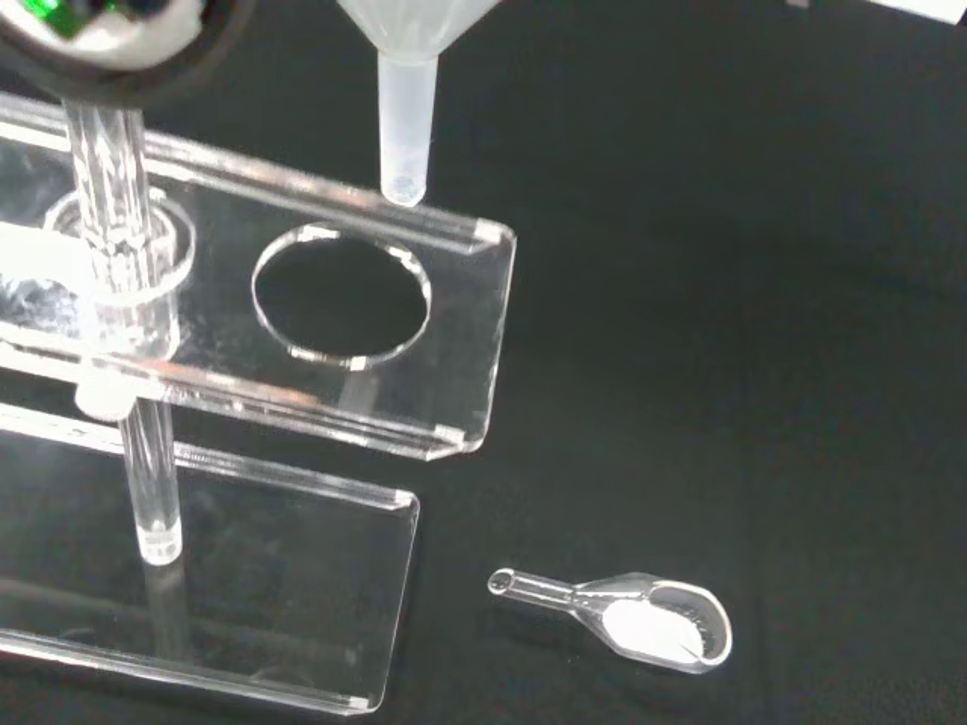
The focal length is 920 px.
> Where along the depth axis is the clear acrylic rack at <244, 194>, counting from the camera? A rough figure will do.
24 centimetres
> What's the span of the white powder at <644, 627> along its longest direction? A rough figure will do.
5 centimetres
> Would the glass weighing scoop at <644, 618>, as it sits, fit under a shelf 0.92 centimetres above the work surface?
No
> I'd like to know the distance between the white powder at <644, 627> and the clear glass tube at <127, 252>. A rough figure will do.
27 centimetres
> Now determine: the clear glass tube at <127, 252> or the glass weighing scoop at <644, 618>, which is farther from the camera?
The glass weighing scoop
